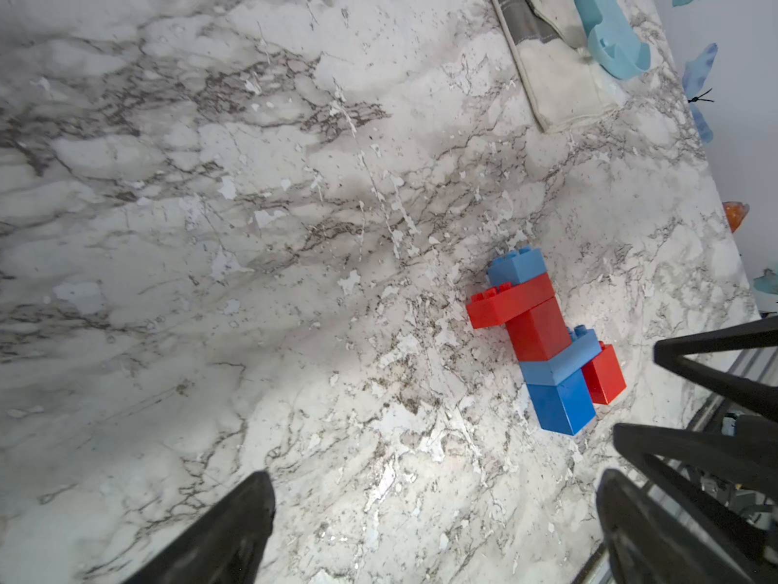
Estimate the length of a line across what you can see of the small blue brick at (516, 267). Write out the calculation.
True size ≈ 4.3 cm
Edges: (488, 277), (542, 258)
Apparent size = sqrt((542 - 488)^2 + (277 - 258)^2) = 57 px
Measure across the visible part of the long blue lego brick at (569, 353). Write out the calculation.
True size ≈ 6.7 cm
Edges: (525, 381), (596, 337)
Apparent size = sqrt((596 - 525)^2 + (381 - 337)^2) = 84 px
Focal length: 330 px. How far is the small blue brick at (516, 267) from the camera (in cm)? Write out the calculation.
Depth = focal length * true size / apparent size = 330 * 4.3 / 57 = 24.9 cm
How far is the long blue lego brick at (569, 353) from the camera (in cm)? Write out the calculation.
Depth = focal length * true size / apparent size = 330 * 6.7 / 84 = 26.3 cm
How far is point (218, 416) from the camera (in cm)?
17.0
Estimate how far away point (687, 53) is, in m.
0.56
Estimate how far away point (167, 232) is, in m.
0.17
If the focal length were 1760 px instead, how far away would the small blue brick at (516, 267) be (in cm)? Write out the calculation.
Depth = focal length * true size / apparent size = 1760 * 4.3 / 57 = 132.8 cm
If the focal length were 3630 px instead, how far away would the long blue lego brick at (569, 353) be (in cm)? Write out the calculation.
Depth = focal length * true size / apparent size = 3630 * 6.7 / 84 = 289.5 cm
